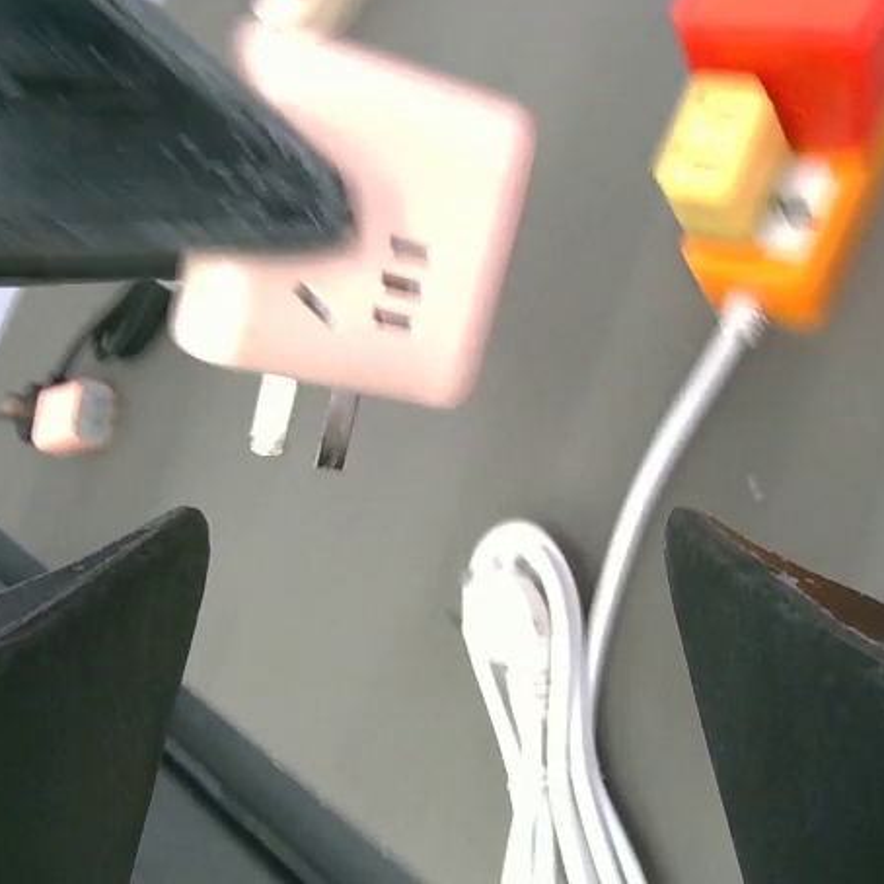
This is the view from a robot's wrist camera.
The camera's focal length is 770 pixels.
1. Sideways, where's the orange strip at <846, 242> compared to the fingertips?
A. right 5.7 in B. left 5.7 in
A. right 5.7 in
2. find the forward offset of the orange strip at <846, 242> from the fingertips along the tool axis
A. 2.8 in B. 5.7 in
B. 5.7 in
